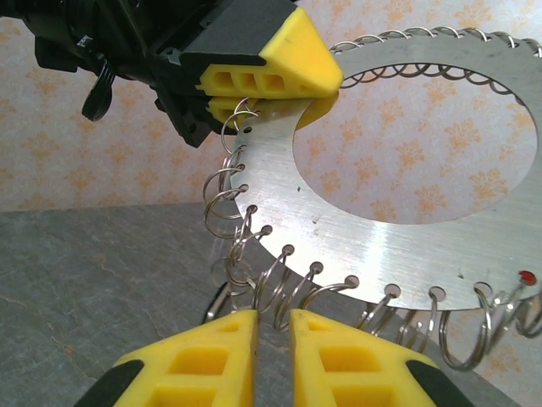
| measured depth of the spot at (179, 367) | 7 centimeters. |
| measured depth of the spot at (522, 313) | 9 centimeters. |
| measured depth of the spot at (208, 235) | 70 centimeters. |
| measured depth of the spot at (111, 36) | 17 centimeters. |
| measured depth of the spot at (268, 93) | 15 centimeters. |
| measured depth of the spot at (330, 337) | 7 centimeters. |
